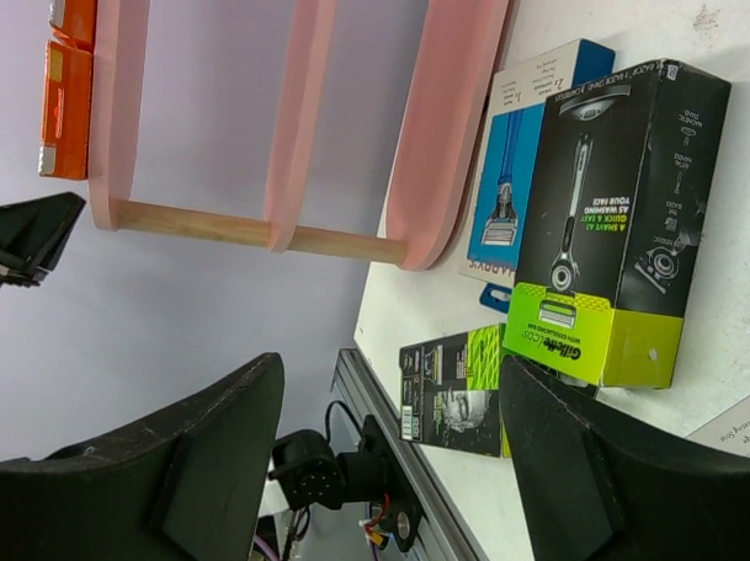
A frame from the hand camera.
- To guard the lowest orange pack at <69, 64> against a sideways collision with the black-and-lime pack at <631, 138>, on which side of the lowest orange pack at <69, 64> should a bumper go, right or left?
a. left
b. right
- b.
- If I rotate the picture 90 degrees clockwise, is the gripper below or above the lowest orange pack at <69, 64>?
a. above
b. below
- b.
